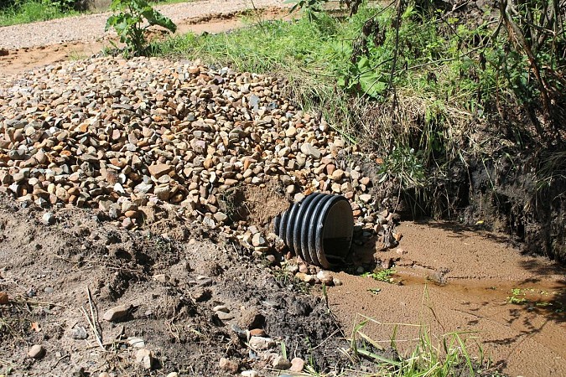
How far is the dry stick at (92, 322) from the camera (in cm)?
361.9
